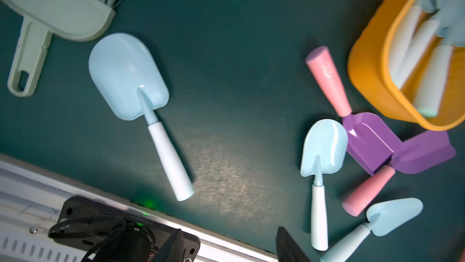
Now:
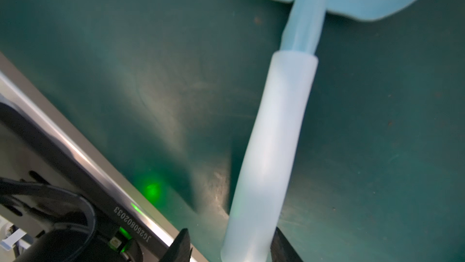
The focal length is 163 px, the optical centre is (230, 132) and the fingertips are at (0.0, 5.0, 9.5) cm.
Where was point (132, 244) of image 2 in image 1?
[143, 227]
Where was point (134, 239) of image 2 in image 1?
[145, 225]
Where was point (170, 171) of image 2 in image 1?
[152, 192]
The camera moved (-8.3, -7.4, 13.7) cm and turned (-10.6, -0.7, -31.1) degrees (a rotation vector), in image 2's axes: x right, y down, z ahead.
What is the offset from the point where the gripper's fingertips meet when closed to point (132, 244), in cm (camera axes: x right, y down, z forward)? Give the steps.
Match in image 1: (143, 227)
Lens distortion: small
With the camera's turn undone = (143, 227) rotated by (10.6, 0.7, 31.1) degrees = (124, 139)
Disparity in y = 139 - 244 = -105 px
Pixels from centre = 139 - 132 = 7 px
Depth = (focal length * move down - pixels from centre * move ahead) / disparity = (163 * (-7.4) - 7 * 13.7) / (-105) = (-1206.2 - 95.9) / (-105) = -1302.1 / (-105) = 12.4 cm
Right of the camera: about -7.5 cm
Down from the camera: about 7.9 cm
Offset = (right, down, depth) - fingertips = (-7.5, 7.9, 12.4) - (0.0, 5.0, 9.5) = (-7.5, 2.9, 2.9) cm
Between the fingers? no
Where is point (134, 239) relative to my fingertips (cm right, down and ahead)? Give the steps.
Match in image 1: (145, 225)
Lens distortion: small
With the camera's turn undone = (145, 225) rotated by (10.6, 0.7, 31.1) degrees = (126, 138)
Disparity in y = 138 - 239 = -101 px
Pixels from centre = 138 - 132 = 6 px
Depth = (focal length * move down - pixels from centre * move ahead) / disparity = (163 * (-7.4) - 6 * 13.7) / (-101) = (-1206.2 - 82.2) / (-101) = -1288.4 / (-101) = 12.8 cm
Right of the camera: about -7.6 cm
Down from the camera: about 7.9 cm
Offset = (right, down, depth) - fingertips = (-7.6, 7.9, 12.8) - (0.0, 5.0, 9.5) = (-7.6, 2.9, 3.3) cm
Between the fingers? no
